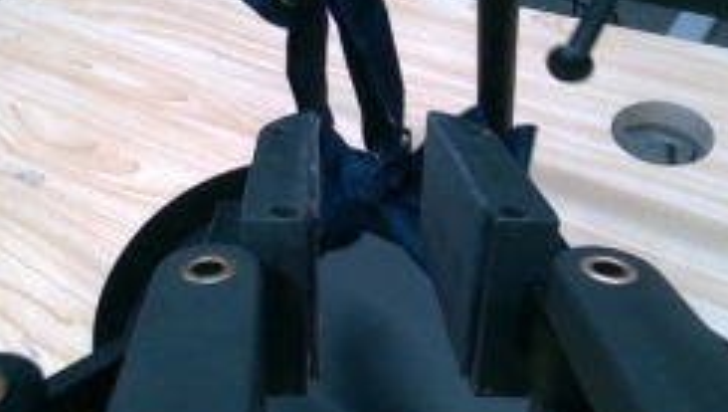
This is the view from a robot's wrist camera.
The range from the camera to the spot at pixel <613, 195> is 13.1 inches.
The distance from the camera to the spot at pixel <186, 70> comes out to 17.5 inches.
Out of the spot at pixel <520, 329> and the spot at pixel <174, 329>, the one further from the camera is the spot at pixel <520, 329>.
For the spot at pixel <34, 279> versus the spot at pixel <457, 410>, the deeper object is the spot at pixel <34, 279>.
